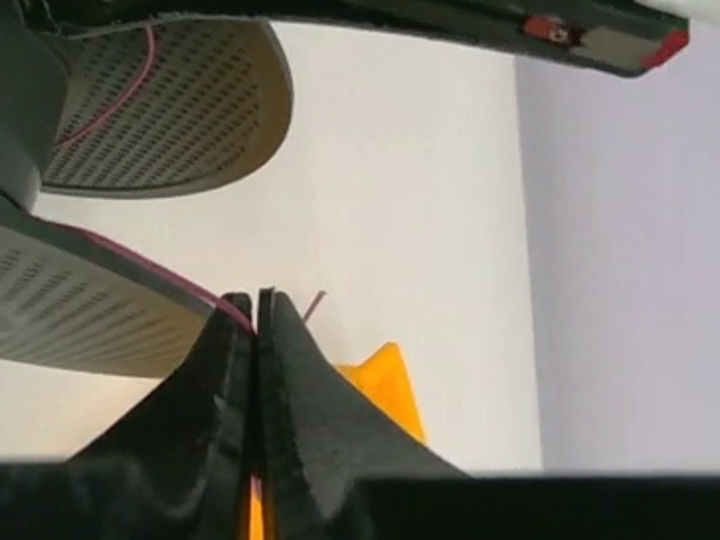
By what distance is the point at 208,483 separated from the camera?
7.1cm

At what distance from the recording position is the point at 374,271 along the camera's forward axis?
0.546 m

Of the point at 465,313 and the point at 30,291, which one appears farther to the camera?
the point at 465,313

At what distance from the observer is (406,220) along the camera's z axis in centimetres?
57.4

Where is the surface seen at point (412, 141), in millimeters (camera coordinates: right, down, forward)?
(34, -88, 582)

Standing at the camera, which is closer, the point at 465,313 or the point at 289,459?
the point at 289,459

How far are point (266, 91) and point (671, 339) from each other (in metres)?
0.528

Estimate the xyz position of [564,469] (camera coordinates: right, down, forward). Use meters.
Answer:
(0.160, 0.158, 0.716)

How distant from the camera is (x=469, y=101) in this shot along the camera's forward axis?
0.643m

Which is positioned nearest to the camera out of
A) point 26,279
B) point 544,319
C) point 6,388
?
point 26,279

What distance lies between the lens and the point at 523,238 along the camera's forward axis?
2.304ft

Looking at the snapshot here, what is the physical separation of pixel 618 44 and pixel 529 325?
61.0cm

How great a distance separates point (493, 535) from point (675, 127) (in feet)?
2.176

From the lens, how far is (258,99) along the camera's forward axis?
209 mm

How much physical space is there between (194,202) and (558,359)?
1.267 feet

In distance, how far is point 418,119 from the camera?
58.9 cm

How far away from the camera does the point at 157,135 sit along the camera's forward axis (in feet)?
0.776

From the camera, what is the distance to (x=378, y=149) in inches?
21.74

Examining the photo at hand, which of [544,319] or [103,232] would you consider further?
[544,319]

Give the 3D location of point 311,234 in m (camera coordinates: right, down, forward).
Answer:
(-0.030, -0.021, 0.499)

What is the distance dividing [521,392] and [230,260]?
1.067ft

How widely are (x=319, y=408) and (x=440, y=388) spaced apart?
1.685 ft

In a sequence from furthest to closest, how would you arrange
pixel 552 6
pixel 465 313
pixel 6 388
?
pixel 465 313, pixel 6 388, pixel 552 6
